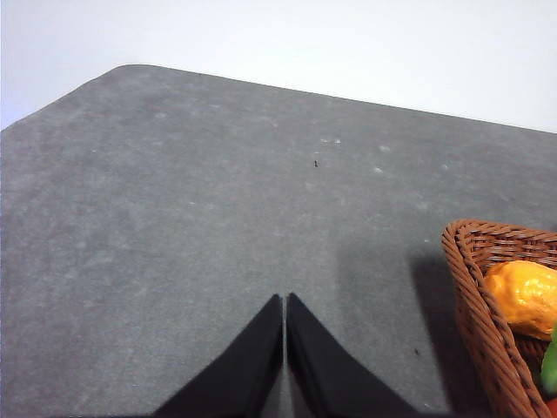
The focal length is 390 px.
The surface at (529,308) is 0.05 m above the table.
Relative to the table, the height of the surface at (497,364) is 0.06 m.
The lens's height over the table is 0.21 m.
